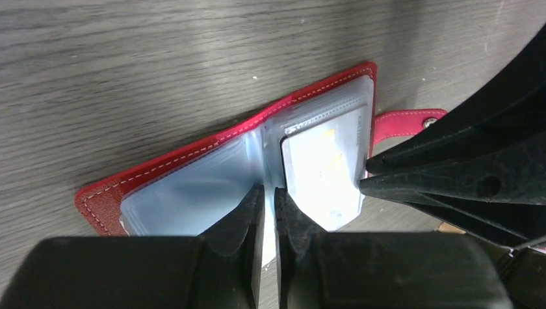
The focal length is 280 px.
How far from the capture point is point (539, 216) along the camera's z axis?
0.366 feet

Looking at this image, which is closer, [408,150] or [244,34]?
[244,34]

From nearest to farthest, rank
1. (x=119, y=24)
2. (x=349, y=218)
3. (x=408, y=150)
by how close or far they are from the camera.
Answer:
(x=119, y=24) < (x=408, y=150) < (x=349, y=218)

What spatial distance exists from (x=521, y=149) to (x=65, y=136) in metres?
0.15

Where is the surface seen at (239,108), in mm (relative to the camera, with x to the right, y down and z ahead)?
(-15, -21, 127)

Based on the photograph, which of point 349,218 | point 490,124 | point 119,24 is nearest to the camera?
point 119,24

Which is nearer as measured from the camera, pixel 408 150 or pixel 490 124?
pixel 490 124

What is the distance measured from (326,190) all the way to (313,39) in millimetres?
80

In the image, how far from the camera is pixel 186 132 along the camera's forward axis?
0.388 feet

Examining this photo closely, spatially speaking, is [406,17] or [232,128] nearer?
[232,128]

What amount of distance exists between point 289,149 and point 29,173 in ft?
0.32

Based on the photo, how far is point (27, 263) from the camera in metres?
0.03

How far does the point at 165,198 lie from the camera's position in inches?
4.73

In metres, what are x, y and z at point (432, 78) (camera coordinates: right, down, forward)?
(0.116, -0.055, 0.203)

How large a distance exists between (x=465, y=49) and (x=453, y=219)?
0.451 ft

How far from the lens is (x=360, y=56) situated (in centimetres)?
15.3

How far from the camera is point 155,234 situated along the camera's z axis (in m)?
0.12

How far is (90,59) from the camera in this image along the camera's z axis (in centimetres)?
8.9

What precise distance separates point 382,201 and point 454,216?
103 mm

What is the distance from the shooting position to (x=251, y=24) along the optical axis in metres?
0.11

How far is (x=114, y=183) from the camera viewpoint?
10.9 cm

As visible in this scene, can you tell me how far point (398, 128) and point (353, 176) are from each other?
0.06 metres

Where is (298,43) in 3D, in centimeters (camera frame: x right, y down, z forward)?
(1.2, -5.0, 12.8)
